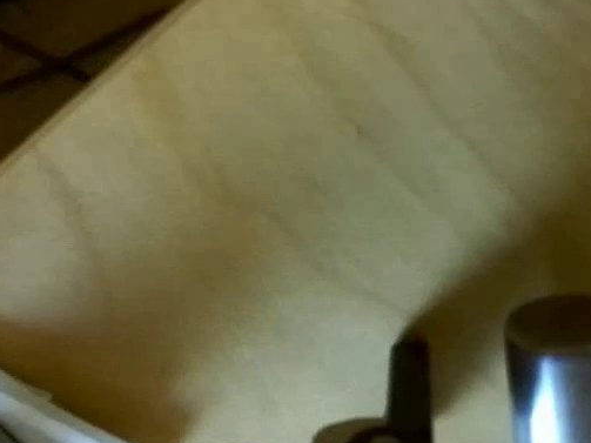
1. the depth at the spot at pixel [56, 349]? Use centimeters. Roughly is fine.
17 cm from the camera.
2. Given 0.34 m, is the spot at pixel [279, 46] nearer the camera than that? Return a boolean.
true
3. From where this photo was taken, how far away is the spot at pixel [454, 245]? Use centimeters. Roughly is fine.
Somewhere near 15 cm.
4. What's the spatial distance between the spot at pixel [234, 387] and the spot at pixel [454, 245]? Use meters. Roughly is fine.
My estimate is 0.05 m.
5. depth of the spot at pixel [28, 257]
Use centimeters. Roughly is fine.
About 16 cm.
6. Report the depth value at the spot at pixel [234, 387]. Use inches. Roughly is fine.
The depth is 7 in.
